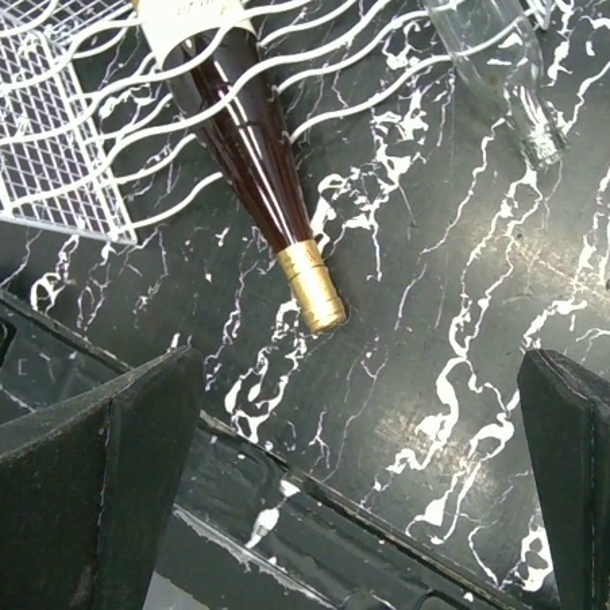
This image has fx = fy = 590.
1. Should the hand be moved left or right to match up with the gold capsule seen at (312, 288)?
Easy: left.
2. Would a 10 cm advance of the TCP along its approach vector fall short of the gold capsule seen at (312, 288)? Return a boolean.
True
